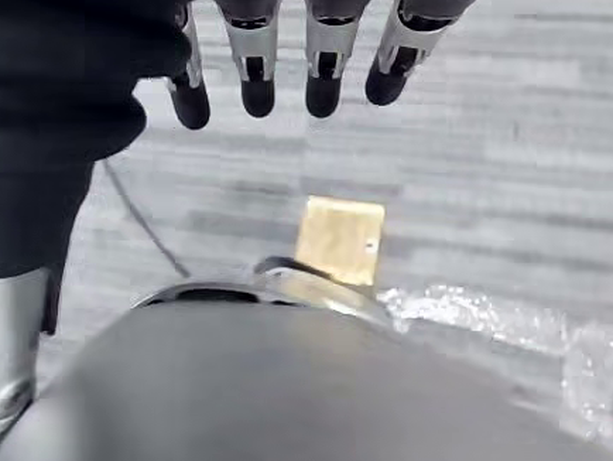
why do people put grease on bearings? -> grease cuts down friction and wear so the bearing turns smoothly and lasts longer.
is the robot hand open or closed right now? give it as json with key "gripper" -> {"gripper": "open"}
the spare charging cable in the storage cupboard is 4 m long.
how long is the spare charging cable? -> 4 m
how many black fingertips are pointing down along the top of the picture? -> four fingertips
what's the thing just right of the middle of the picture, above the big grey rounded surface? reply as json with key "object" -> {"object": "flat yellowish square plate"}
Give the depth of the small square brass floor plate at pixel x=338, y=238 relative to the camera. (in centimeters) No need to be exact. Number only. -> 63
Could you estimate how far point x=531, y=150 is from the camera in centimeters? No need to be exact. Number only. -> 62
